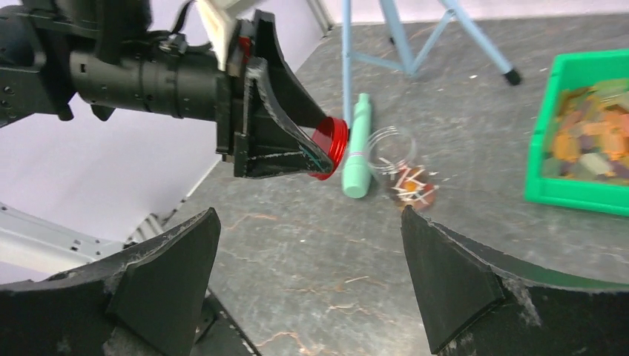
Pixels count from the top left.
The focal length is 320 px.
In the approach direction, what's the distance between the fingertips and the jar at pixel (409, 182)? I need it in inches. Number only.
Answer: 7.4
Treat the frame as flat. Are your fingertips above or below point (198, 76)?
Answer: below
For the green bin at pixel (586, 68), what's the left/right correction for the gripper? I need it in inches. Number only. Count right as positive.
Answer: 12.8
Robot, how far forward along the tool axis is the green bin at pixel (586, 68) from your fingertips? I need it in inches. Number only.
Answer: 10.1
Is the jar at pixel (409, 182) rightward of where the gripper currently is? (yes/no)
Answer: yes
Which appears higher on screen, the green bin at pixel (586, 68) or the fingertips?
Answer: the green bin at pixel (586, 68)
